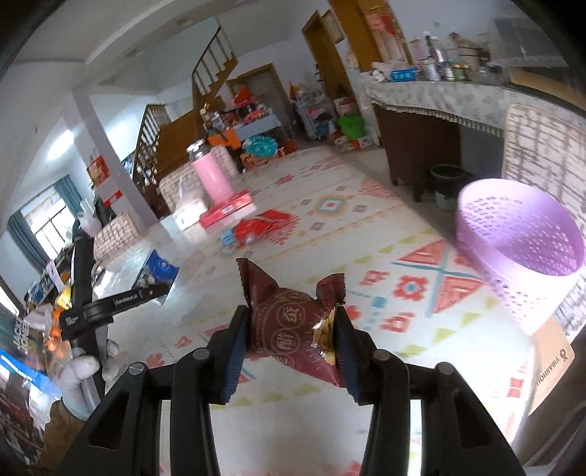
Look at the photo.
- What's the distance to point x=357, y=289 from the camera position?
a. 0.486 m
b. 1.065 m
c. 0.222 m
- c.
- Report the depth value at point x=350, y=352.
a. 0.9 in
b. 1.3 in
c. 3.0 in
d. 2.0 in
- c.
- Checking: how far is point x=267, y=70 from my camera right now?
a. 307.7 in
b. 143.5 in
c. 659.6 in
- b.
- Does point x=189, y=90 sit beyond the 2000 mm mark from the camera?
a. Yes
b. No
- a.
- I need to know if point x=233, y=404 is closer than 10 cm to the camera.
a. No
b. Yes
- a.
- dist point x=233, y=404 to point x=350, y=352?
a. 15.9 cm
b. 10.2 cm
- a.
